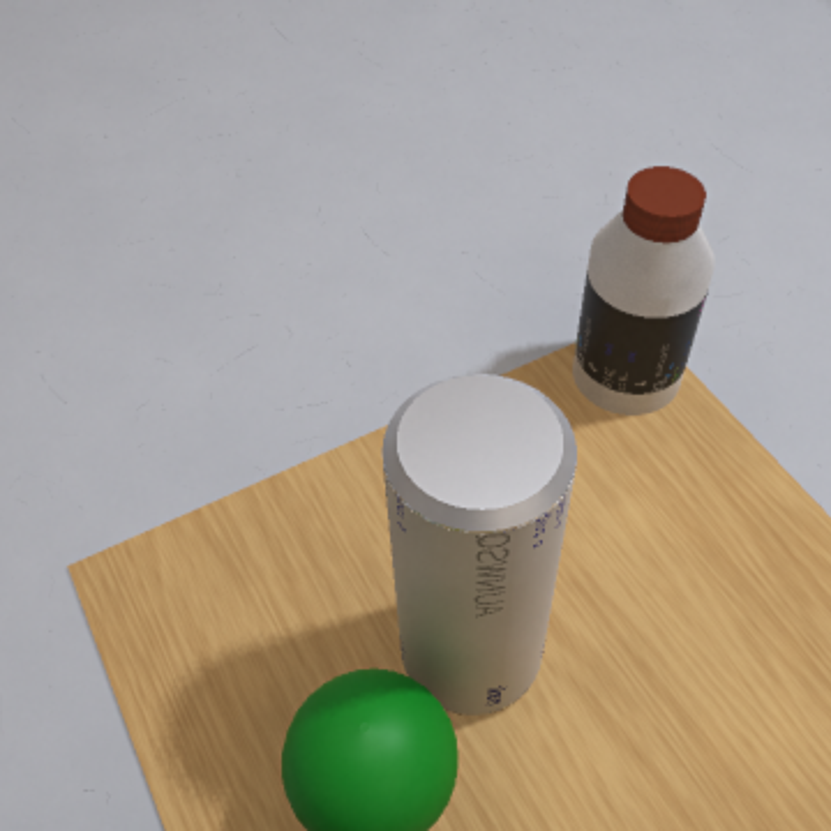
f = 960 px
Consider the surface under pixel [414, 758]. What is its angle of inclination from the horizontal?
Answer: 37 deg
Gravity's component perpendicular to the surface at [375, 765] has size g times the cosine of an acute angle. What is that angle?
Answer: 23 deg
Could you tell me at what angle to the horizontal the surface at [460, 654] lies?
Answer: 90 deg
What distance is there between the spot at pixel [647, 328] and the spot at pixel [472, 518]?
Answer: 17 centimetres
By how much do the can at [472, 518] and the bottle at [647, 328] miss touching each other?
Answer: 11 centimetres
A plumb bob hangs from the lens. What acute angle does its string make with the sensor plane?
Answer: 52 deg
